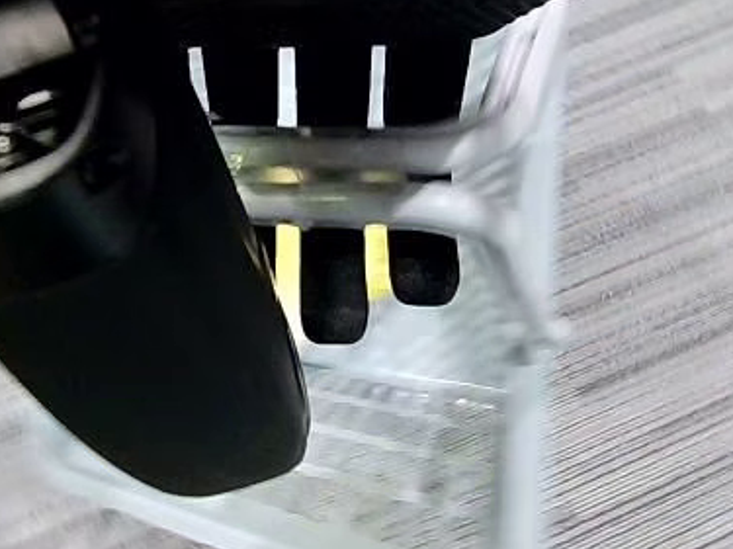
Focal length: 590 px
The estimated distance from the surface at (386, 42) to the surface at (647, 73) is 31.9 in.
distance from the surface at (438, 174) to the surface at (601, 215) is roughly 25.6 in
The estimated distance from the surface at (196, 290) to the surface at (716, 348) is 27.3 in.
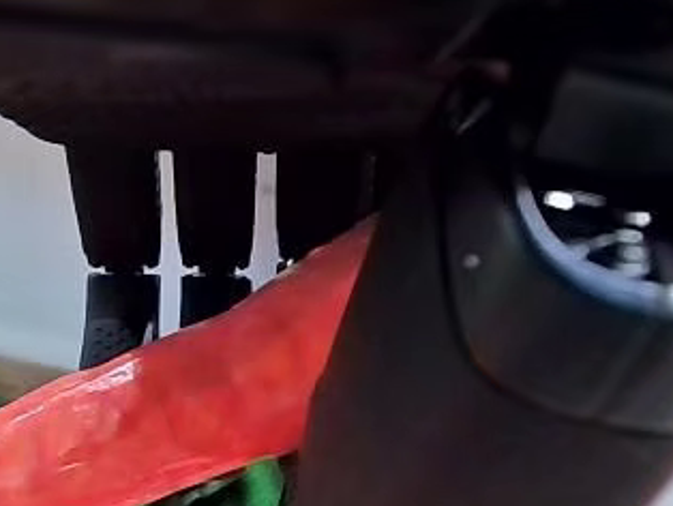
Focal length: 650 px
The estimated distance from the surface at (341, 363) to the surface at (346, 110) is 1.0 in.
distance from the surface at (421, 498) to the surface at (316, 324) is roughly 1.3 in
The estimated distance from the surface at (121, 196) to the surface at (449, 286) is 3.5 in.
